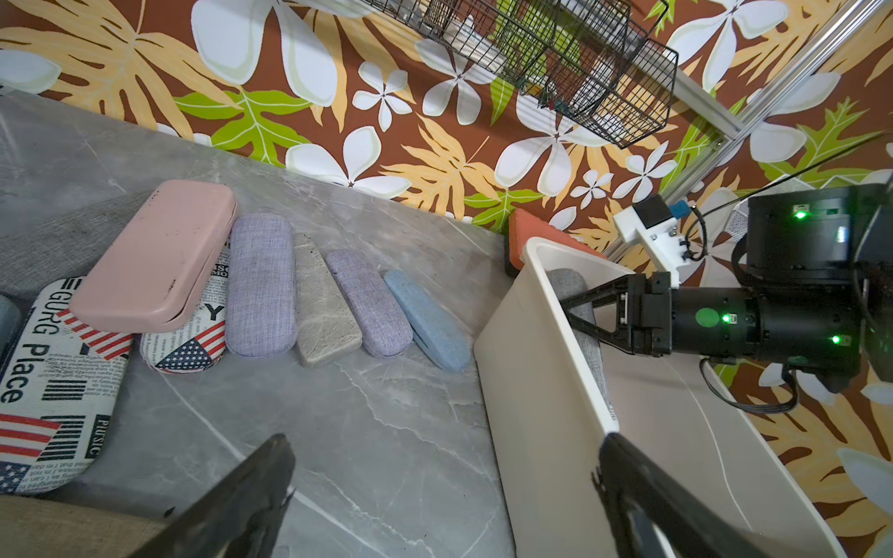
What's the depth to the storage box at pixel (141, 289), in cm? Its depth is about 24.7 centimeters.
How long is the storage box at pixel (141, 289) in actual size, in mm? About 158 millimeters.
